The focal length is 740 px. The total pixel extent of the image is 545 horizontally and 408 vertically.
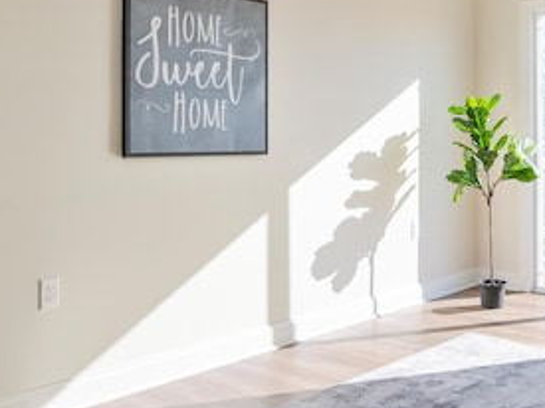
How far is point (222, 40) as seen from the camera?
12.4ft

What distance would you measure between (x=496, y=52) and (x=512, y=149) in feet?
3.13

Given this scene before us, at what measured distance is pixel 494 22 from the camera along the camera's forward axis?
5351mm

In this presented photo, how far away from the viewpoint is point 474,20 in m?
5.45

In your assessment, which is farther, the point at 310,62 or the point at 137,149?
the point at 310,62

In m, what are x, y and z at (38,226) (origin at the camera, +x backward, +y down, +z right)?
(-3.29, 0.08, -0.93)

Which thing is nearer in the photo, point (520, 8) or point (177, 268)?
point (177, 268)

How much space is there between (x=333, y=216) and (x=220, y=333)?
999 mm

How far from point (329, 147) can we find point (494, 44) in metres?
1.84

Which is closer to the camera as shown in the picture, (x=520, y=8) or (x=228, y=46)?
(x=228, y=46)

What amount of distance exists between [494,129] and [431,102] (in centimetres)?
56

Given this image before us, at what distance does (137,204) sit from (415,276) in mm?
2253

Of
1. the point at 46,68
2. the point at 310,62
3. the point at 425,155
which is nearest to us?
the point at 46,68

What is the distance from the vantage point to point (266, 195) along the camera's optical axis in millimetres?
4107

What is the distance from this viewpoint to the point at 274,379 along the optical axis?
3687 millimetres

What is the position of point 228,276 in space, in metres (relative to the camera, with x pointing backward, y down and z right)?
(-3.97, 0.36, -0.21)

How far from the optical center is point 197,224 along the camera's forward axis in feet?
12.5

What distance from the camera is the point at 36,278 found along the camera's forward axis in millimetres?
3302

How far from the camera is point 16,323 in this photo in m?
3.27

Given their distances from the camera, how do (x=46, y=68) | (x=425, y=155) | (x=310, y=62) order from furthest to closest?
1. (x=425, y=155)
2. (x=310, y=62)
3. (x=46, y=68)

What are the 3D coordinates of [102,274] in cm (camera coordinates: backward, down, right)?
(-351, 30, -73)

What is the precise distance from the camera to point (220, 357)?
12.9 ft

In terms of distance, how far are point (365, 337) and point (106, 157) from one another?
1.81m
